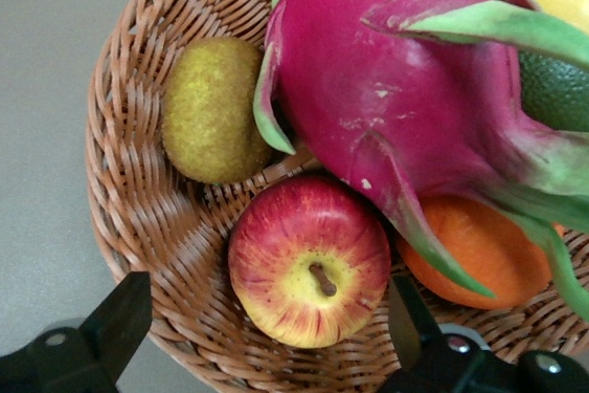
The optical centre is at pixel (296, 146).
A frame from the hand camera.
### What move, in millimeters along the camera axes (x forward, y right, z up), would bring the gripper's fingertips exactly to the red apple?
(-3, 16, 19)

